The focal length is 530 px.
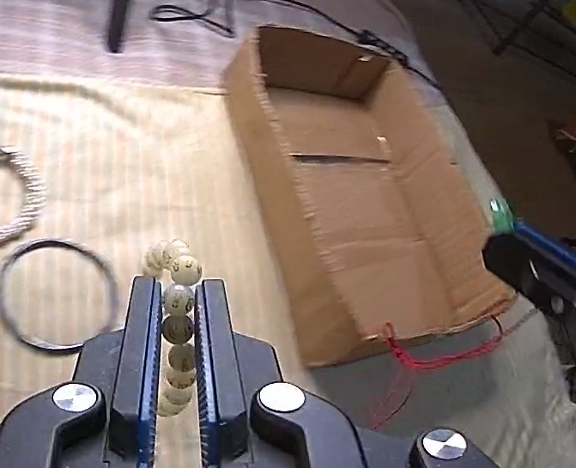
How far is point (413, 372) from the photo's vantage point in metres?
0.390

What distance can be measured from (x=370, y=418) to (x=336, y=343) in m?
0.078

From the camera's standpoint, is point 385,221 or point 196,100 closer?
point 196,100

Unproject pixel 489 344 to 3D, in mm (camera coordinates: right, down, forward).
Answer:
(187, 103, 454)

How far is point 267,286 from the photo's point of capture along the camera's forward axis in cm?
35.9

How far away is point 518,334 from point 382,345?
0.235 meters

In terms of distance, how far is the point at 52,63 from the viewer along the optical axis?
35.8cm

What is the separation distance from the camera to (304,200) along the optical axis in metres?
0.324

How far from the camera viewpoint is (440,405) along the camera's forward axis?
1.271 feet

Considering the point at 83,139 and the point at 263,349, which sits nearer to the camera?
the point at 263,349

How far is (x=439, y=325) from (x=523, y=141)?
134.4 centimetres

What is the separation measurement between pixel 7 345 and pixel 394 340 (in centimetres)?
21.8

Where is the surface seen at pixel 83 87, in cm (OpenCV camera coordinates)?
(-14.5, -10.5, 35.0)

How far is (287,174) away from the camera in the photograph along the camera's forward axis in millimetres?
335

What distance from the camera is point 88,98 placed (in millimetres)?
353

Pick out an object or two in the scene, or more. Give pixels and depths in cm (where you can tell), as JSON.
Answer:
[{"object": "open cardboard box", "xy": [361, 211], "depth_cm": 44.0}, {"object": "black ring bangle", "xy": [52, 293]}, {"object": "cream bead bracelet", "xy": [177, 306]}]

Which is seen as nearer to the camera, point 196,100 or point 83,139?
point 83,139

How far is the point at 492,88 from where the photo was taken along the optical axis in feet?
5.376
